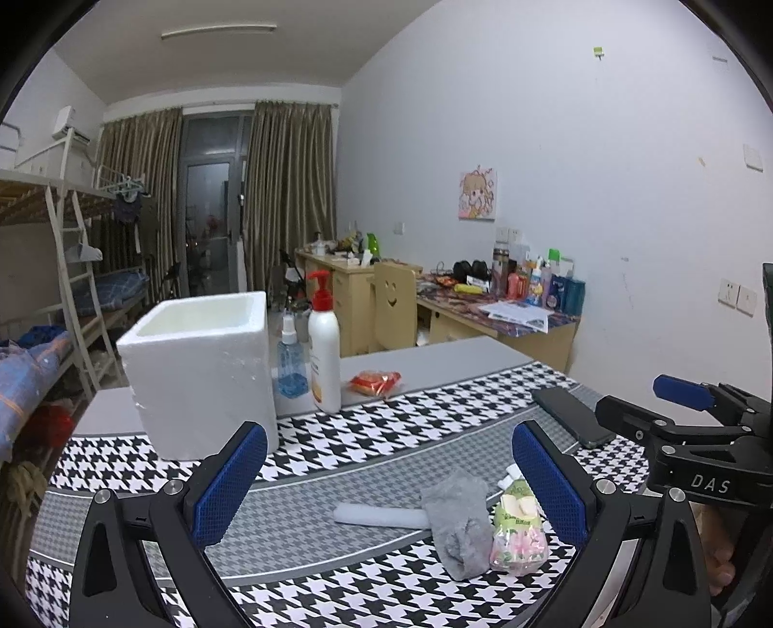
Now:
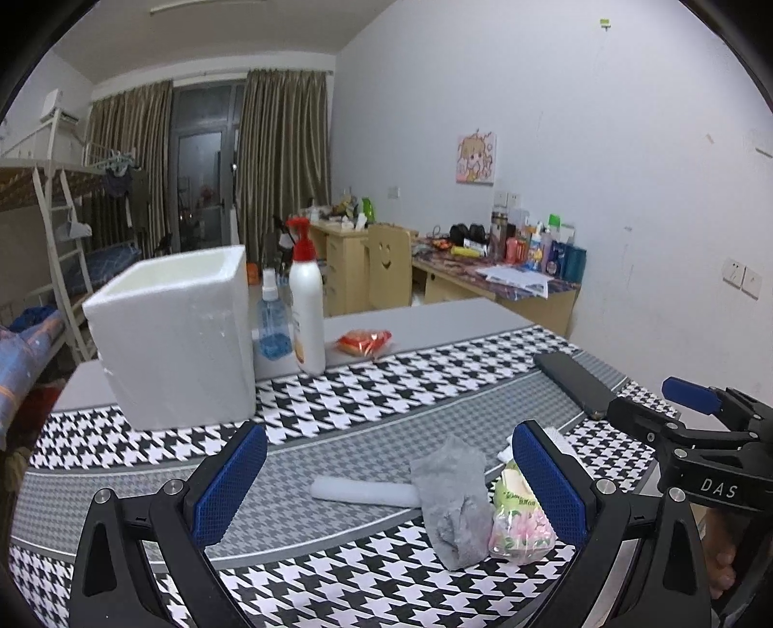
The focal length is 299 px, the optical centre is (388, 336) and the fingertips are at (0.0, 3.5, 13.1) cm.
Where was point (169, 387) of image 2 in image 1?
[199, 421]
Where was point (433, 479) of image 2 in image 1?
[440, 505]
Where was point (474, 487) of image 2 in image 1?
[477, 511]
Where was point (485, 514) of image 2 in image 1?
[486, 533]
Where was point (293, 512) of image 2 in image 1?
[318, 534]
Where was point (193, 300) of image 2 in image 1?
[225, 347]
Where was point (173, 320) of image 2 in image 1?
[206, 364]
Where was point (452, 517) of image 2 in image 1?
[458, 535]
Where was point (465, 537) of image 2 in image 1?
[469, 552]
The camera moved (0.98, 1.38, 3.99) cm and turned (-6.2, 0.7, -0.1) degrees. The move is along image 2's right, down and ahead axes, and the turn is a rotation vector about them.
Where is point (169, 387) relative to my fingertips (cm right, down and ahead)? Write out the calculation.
Match in image 1: (199, 421)
Lens distortion: too large to triangulate
Estimated depth ≈ 24.2 cm
Right of the camera ≈ -22.5 cm
Down from the camera ≈ 5.2 cm
Offset = (right, down, depth) - fingertips = (-22.5, 5.2, 24.2) - (0.0, 3.5, 13.1) = (-22.5, 1.7, 11.1) cm
Is that point where the fingertips would close? no
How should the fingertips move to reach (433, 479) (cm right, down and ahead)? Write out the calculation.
Match in image 1: (440, 505)
Lens distortion: too large to triangulate
Estimated depth ≈ 23.3 cm
Right of the camera ≈ 3.8 cm
Down from the camera ≈ 12.3 cm
Offset = (right, down, depth) - fingertips = (3.8, 12.3, 23.3) - (0.0, 3.5, 13.1) = (3.8, 8.8, 10.2) cm
Is that point where the fingertips would close? no
